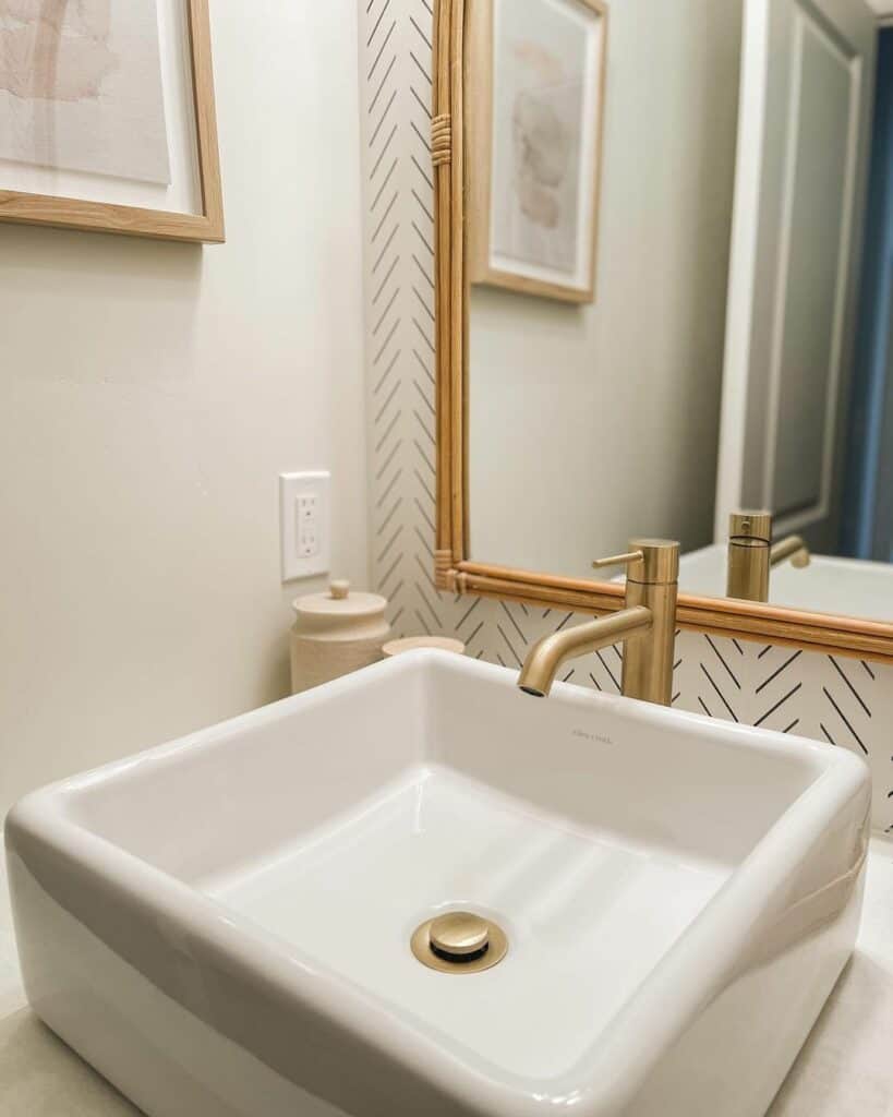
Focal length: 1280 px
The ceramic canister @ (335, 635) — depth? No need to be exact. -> 1.2 m.
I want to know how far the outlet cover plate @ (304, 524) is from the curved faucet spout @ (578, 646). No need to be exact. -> 0.4 m.
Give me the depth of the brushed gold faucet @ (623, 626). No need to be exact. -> 1.0 m.
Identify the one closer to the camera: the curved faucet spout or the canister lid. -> The curved faucet spout.
